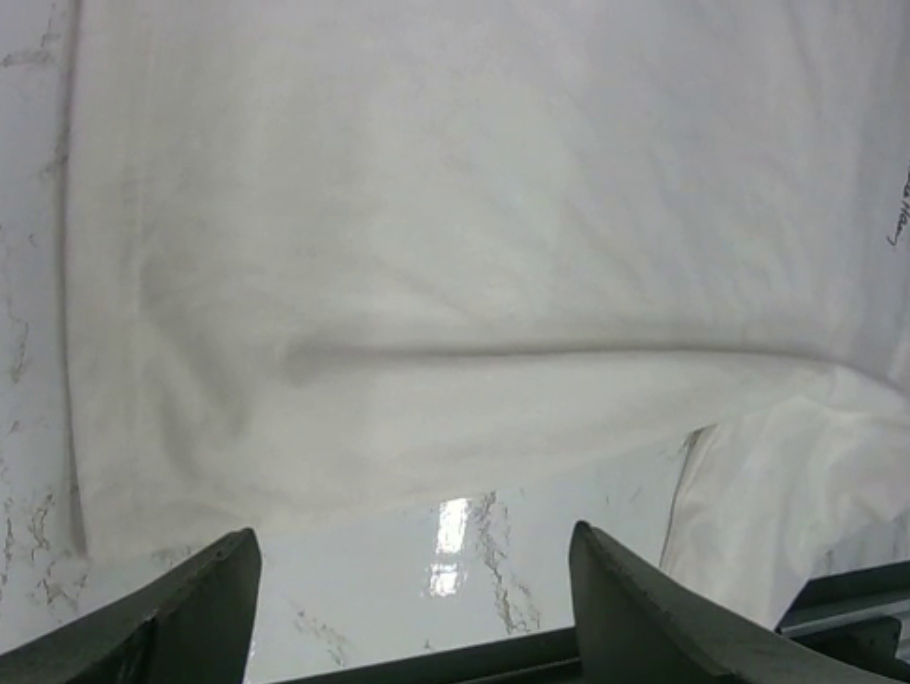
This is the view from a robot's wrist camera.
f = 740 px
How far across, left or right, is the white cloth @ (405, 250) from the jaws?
4 mm left
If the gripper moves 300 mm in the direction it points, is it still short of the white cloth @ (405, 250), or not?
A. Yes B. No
B
